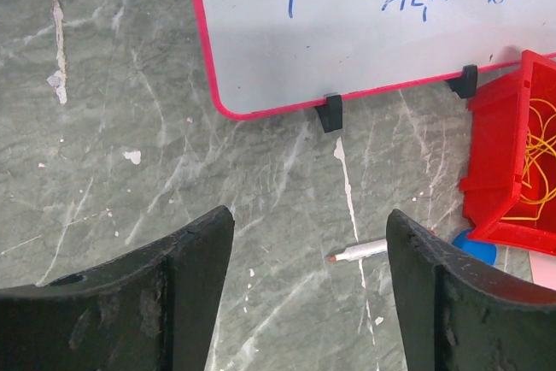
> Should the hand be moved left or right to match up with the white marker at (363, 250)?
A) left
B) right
B
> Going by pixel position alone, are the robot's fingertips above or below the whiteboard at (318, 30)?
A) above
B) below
B
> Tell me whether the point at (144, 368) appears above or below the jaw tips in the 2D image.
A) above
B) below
B
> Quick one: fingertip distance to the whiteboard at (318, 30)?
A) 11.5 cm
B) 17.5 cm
B
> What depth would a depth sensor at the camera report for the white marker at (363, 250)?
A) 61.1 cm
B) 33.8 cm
B
